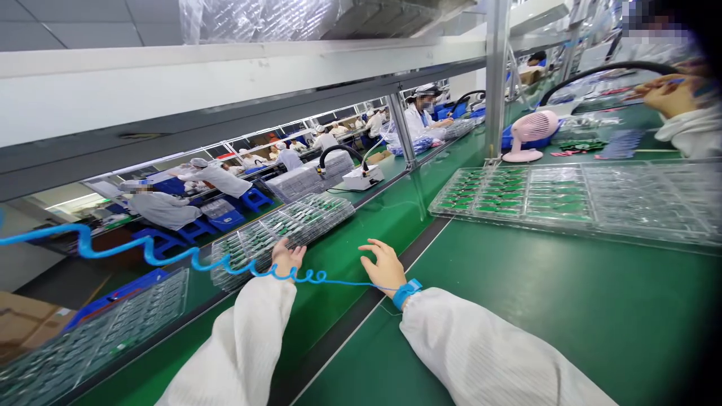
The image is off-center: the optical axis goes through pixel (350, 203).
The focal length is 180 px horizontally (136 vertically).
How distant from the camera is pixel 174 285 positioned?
65.3cm

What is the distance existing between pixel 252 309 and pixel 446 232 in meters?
0.456

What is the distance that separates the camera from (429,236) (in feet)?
1.524

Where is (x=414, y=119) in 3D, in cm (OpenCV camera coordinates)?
(65.4, -113.7, 181.1)

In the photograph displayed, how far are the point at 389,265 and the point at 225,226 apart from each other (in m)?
3.862

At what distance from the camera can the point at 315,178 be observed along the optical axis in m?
2.119

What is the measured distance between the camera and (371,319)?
320 millimetres

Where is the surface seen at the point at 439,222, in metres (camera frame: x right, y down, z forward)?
(0.254, 0.074, 0.507)

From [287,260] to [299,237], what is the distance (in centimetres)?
20.6

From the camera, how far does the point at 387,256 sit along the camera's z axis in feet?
1.189

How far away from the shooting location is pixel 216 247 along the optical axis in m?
0.698

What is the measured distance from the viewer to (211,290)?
55.3 cm

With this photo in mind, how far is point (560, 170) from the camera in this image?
51.4cm

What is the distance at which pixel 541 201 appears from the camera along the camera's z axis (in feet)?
1.400

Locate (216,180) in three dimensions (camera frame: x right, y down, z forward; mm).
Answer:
(-2546, -556, 3362)

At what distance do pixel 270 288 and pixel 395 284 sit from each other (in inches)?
8.63
